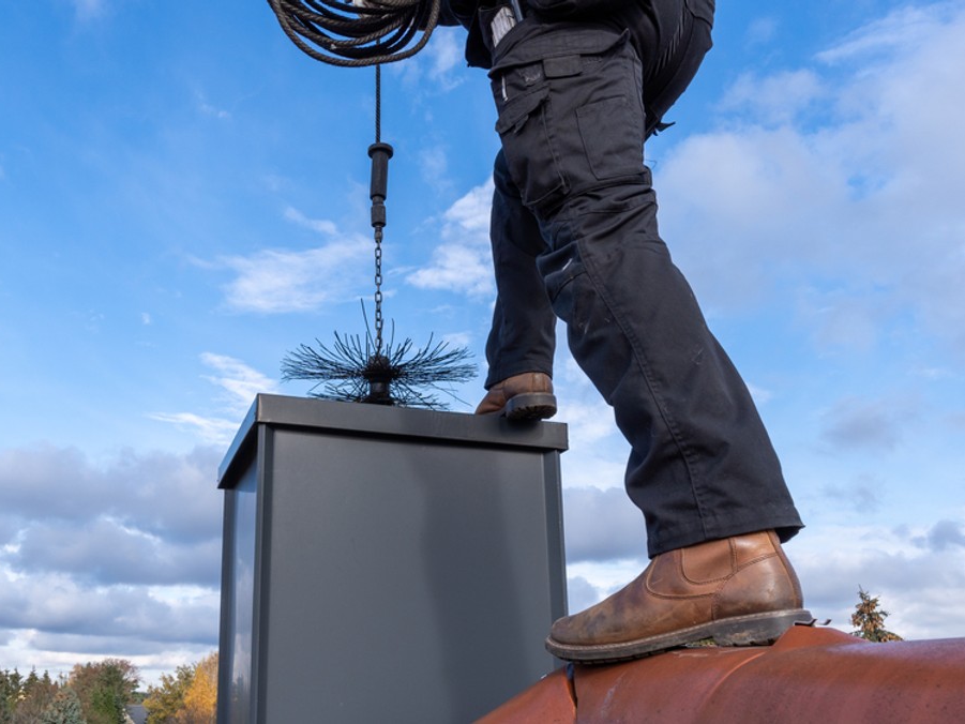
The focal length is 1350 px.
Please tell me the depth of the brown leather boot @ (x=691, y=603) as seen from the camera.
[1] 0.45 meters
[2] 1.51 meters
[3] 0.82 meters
2
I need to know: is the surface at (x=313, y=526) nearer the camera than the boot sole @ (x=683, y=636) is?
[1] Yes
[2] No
2
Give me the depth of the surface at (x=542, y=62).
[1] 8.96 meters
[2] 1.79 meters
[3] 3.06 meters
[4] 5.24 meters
2
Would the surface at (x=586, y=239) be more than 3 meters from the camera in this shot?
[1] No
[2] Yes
1
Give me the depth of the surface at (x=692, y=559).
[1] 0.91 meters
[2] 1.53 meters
2
